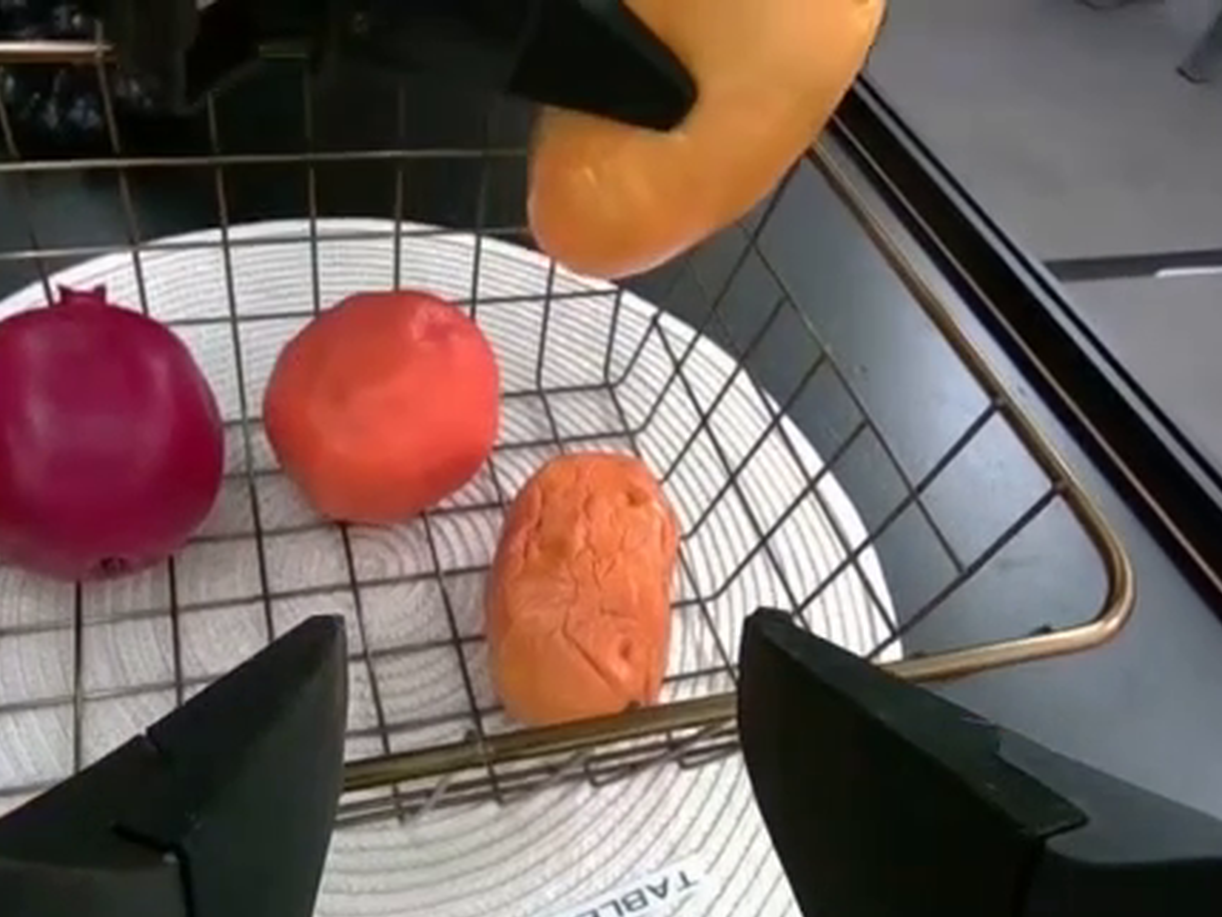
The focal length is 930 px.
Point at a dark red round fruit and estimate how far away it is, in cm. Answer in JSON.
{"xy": [78, 437], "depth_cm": 24.6}
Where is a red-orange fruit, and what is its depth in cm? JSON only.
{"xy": [383, 405], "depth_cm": 26.7}
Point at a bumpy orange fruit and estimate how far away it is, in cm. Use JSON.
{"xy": [579, 582], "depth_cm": 25.1}
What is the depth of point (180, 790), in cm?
6.6
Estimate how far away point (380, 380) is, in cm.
26.8
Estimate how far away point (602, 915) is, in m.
0.249
